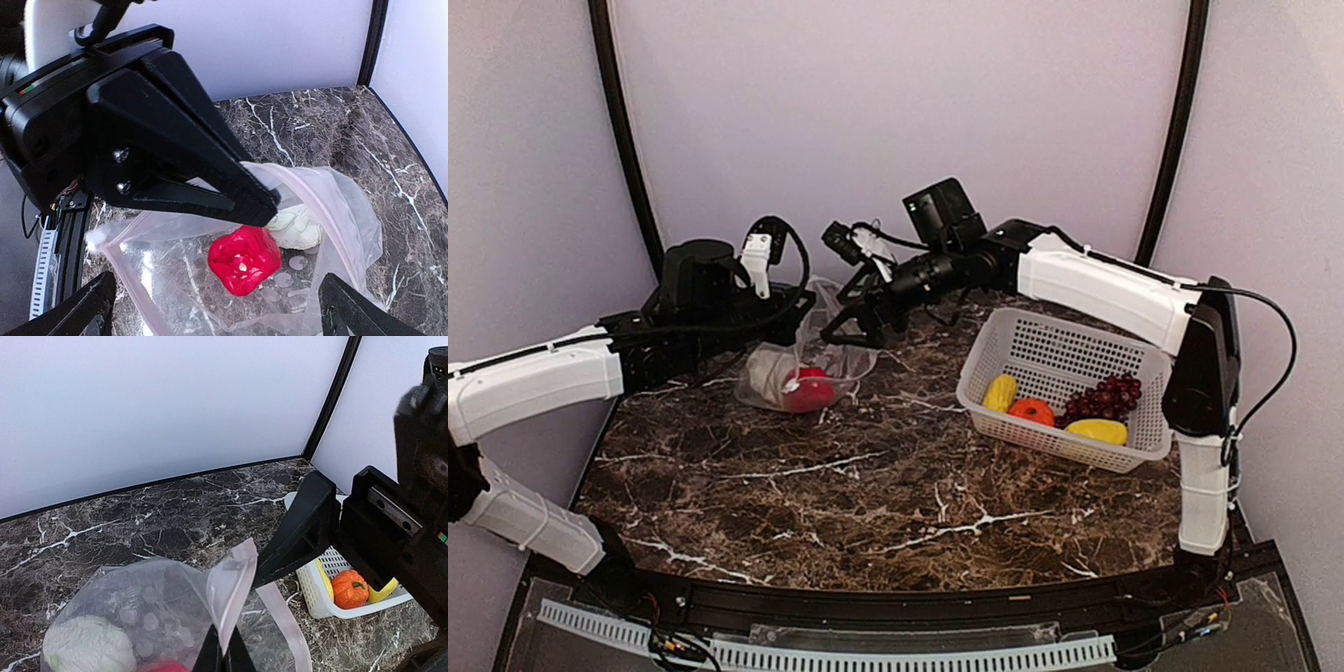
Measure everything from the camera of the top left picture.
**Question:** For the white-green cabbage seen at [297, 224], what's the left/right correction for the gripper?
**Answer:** 10.2cm to the right

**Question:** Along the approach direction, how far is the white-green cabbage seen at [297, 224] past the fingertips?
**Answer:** 17.0cm

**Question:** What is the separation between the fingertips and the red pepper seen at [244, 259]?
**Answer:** 13.8cm

